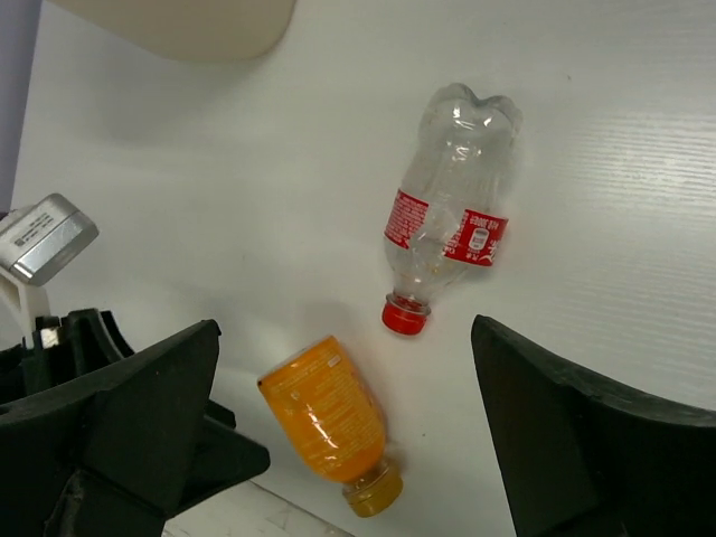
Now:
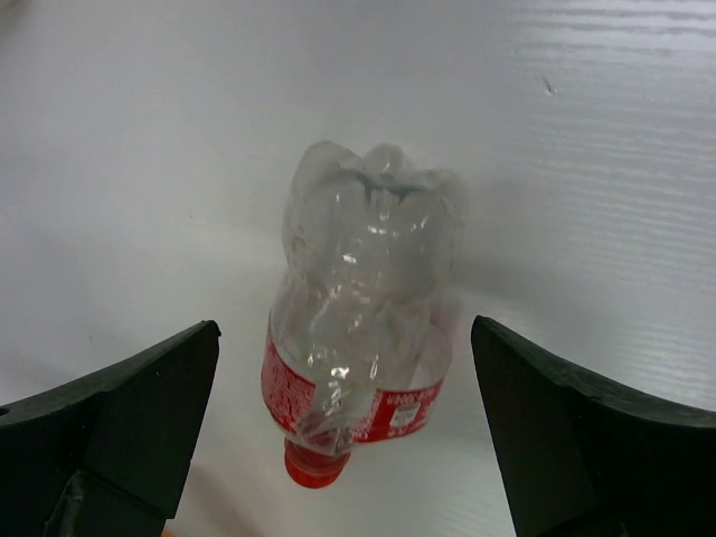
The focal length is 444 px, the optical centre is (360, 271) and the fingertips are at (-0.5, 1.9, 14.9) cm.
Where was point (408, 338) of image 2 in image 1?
[486, 178]
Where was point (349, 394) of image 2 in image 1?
[449, 211]
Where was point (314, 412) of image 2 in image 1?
[426, 226]
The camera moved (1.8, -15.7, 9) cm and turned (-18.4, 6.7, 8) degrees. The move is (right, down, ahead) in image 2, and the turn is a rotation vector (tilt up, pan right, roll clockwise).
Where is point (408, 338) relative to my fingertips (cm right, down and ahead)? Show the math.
In image 1: (486, 178)
Lens distortion: small
Corrected for the turn = (486, 178) rotated by (18.4, -6.7, -8) degrees = (418, 2)
Disparity in y = 2 − 338 = -336 px
Pixels from centre = 2 − 271 = -269 px
Depth = (focal length × move down − pixels from centre × move ahead) / disparity = (444 × (-15.7) − (-269) × 9) / (-336) = (-6970.8 − (-2421)) / (-336) = -4549.8 / (-336) = 13.5 cm
Right of the camera = (x − centre x) × depth / focal length = (408 − 360) × 13.5 / 444 = 1.5 cm
Down from the camera = (y − centre y) × depth / focal length = (338 − 271) × 13.5 / 444 = 2.0 cm
Offset = (right, down, depth) − fingertips = (1.5, 2.0, 13.5) − (-0.5, 1.9, 14.9) = (2.0, 0.1, -1.4) cm
Would the fingertips close on that exact spot? maybe
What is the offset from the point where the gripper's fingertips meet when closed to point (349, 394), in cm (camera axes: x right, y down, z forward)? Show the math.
In image 1: (449, 211)
Lens distortion: small
Corrected for the turn = (449, 211) rotated by (18.4, -6.7, -8) degrees = (382, 46)
Disparity in y = 46 − 394 = -348 px
Pixels from centre = 46 − 271 = -225 px
Depth = (focal length × move down − pixels from centre × move ahead) / disparity = (444 × (-15.7) − (-225) × 9) / (-348) = (-6970.8 − (-2025)) / (-348) = -4945.8 / (-348) = 14.2 cm
Right of the camera = (x − centre x) × depth / focal length = (349 − 360) × 14.2 / 444 = -0.4 cm
Down from the camera = (y − centre y) × depth / focal length = (394 − 271) × 14.2 / 444 = 3.9 cm
Offset = (right, down, depth) − fingertips = (-0.4, 3.9, 14.2) − (-0.5, 1.9, 14.9) = (0.1, 2.0, -0.7) cm
Would the fingertips close on that exact spot? yes
